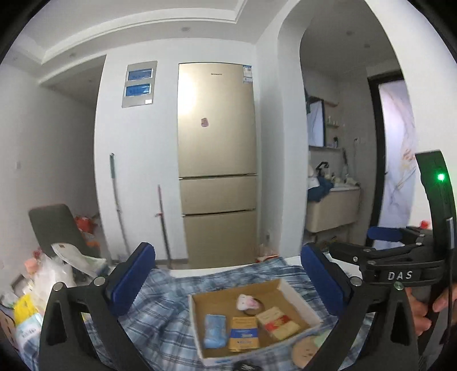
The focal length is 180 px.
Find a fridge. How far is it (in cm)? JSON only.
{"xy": [216, 115], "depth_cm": 105.9}
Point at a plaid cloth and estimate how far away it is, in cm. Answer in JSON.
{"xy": [156, 322], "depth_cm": 27.0}
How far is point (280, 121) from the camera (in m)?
1.286
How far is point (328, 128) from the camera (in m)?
1.805
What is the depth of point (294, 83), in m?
1.197
